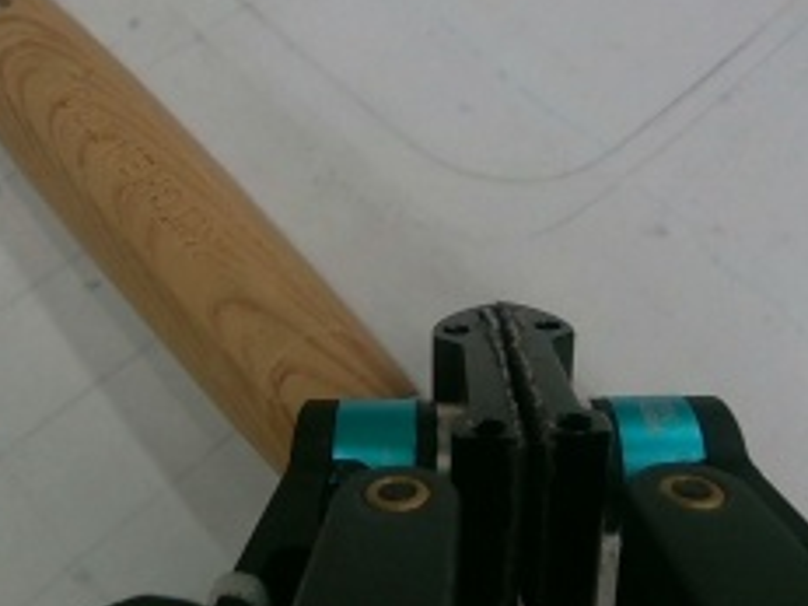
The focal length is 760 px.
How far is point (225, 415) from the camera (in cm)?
11.2
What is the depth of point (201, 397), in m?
0.114
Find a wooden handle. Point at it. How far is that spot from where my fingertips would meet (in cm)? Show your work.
Where the fingertips would meet: pixel (475, 387), depth ≈ 11.2 cm
Wooden handle: pixel (271, 341), depth ≈ 9.6 cm
Forward = object depth − fingertip depth = 9.6 − 11.2 = -1.6 cm
Right of the fingertips ≈ -2.7 cm
Down from the fingertips ≈ -0.7 cm
Total distance = √(forward² + right² + down²) = √((-1.6)² + (-2.7)² + (-0.7)²) = 3.2 cm
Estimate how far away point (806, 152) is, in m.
0.140
